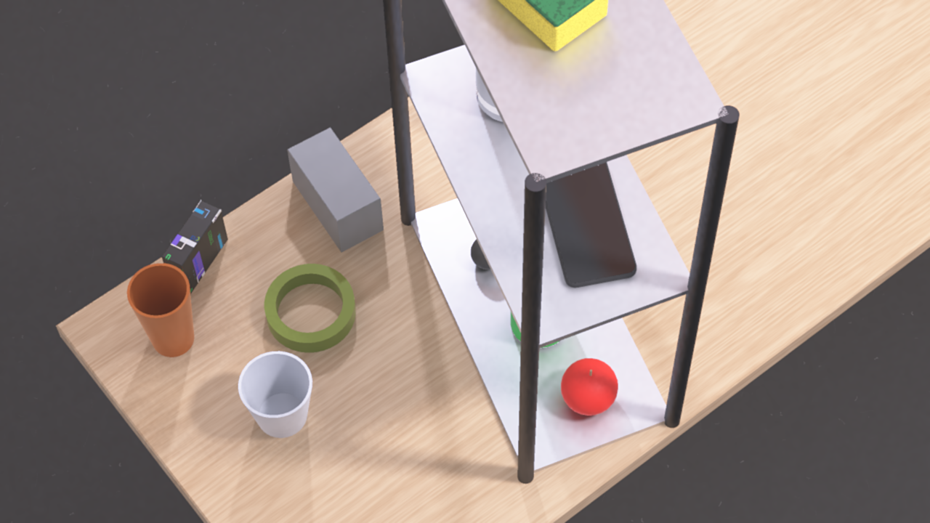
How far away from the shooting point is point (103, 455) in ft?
9.151

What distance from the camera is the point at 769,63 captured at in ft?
7.753

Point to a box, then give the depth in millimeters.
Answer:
(197,242), 2168 millimeters

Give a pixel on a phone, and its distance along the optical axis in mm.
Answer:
(589, 228), 1887 mm

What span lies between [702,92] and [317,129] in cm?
151.3

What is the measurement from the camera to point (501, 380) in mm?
2144

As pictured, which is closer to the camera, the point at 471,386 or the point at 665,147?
the point at 471,386

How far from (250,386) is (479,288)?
0.952 feet

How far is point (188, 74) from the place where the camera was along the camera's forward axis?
312.3 centimetres

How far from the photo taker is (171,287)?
213.5cm

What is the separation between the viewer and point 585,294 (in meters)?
1.860

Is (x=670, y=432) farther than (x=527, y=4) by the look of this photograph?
Yes

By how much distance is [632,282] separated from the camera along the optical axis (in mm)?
1866

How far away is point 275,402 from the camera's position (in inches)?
84.19

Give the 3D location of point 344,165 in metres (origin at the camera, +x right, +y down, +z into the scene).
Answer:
(-0.138, -0.110, 2.213)

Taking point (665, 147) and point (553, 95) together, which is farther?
point (665, 147)

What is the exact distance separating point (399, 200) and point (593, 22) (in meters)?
0.609

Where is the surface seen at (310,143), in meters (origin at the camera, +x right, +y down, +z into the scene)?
(-0.178, -0.136, 2.229)

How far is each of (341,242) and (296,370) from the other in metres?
0.189
